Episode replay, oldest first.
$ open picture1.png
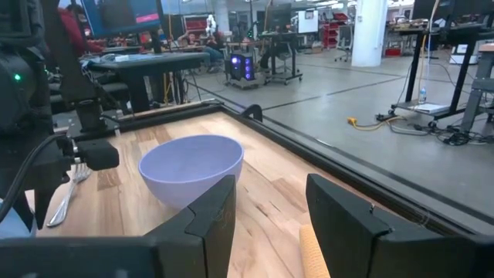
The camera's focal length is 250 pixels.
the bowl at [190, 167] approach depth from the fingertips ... 28.5 cm
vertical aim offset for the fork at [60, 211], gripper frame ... down 17.9 cm
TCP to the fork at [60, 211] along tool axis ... 22.2 cm
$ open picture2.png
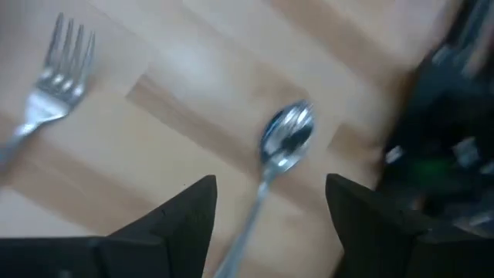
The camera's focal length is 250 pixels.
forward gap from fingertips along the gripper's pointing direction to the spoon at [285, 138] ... 9.5 cm
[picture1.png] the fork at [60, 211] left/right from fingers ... left 29.8 cm
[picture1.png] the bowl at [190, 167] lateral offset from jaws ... left 10.8 cm
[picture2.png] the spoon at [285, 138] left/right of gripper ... right
